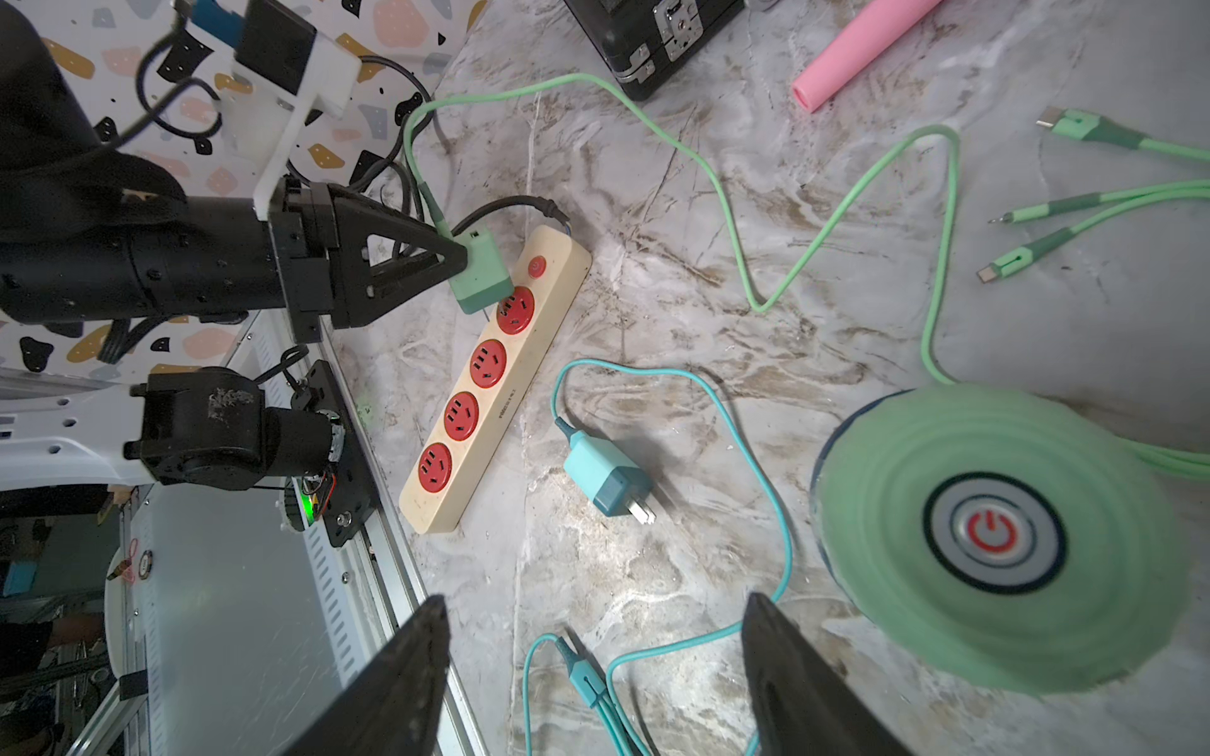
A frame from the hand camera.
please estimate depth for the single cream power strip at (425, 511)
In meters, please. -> It's roughly 0.337 m from the lens.
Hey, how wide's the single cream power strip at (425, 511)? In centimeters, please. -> Roughly 5.2 cm.
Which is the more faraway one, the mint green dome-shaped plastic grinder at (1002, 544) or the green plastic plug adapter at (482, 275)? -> The farther one is the green plastic plug adapter.
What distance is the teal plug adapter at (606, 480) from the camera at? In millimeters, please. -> Around 248 mm.
